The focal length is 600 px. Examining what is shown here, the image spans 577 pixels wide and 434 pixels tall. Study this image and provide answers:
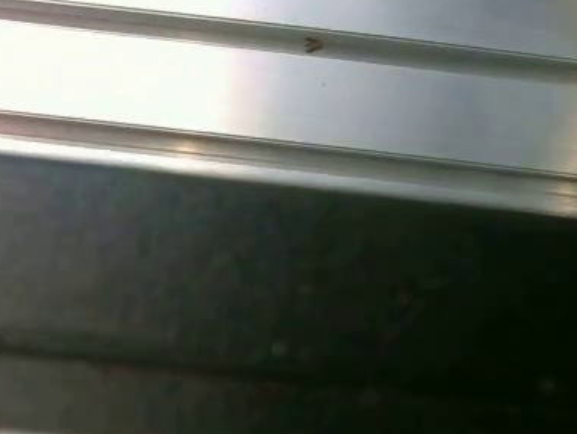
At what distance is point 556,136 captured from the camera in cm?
20.1

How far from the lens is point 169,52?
215 mm

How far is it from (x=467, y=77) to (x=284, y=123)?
6.6 cm

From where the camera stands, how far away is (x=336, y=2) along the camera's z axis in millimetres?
211

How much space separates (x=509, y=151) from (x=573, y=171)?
0.90 inches

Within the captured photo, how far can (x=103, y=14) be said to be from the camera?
0.715ft

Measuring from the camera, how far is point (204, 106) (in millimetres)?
211

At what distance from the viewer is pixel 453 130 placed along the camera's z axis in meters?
0.204

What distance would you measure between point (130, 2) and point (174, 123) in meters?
0.045

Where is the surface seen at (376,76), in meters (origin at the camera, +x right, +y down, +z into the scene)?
(0.031, -0.049, 0.208)

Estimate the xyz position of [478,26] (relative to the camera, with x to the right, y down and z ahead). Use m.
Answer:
(0.066, -0.067, 0.206)

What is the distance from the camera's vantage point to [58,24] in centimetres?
22.0

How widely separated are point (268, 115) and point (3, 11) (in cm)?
10.0

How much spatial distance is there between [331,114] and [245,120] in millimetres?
30

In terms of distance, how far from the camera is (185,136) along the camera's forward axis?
210 mm

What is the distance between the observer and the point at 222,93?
21.1 cm

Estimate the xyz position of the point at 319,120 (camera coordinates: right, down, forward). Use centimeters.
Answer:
(1.1, -3.3, 20.8)

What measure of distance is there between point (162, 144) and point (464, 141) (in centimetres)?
10.3
